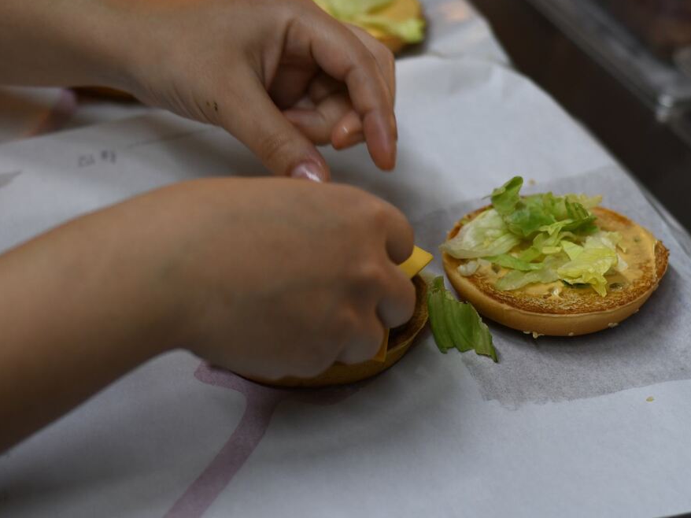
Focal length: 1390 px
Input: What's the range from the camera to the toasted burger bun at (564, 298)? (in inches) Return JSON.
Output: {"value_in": 24.9}
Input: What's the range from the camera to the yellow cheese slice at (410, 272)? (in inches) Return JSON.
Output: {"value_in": 24.7}
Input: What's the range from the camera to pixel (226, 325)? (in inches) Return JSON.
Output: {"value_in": 20.9}
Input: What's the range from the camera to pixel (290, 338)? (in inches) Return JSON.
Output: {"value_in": 21.3}
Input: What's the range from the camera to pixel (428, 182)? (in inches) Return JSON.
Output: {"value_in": 28.8}
